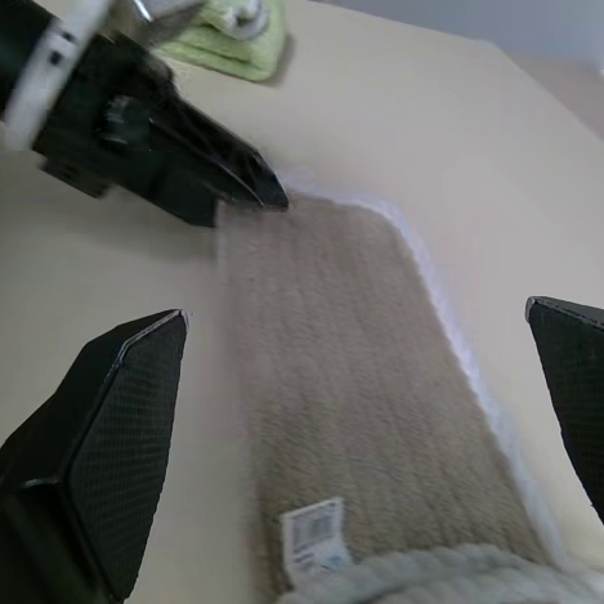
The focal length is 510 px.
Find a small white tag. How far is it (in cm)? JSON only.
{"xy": [316, 549], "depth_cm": 16.0}
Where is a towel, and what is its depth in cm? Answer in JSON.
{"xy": [235, 37], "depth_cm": 37.6}
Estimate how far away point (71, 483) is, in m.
0.057
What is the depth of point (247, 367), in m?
0.201
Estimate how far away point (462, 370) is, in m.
0.225
